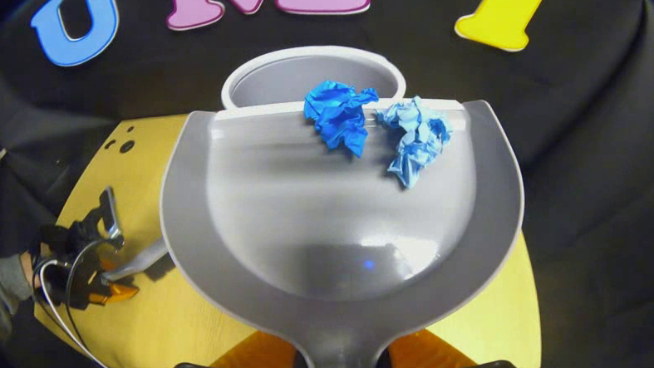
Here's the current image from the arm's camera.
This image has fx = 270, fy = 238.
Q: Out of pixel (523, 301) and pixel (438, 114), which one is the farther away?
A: Pixel (523, 301)
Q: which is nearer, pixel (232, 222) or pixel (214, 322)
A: Pixel (232, 222)
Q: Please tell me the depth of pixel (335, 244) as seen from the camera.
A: 6.1 inches
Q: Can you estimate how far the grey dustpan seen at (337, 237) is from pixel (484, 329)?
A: 15.4 inches
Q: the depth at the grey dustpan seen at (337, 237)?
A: 6.2 inches
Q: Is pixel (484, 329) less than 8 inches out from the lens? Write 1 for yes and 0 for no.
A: 0
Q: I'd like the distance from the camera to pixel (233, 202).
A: 6.6 inches
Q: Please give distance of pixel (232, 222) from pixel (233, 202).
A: 0.6 inches
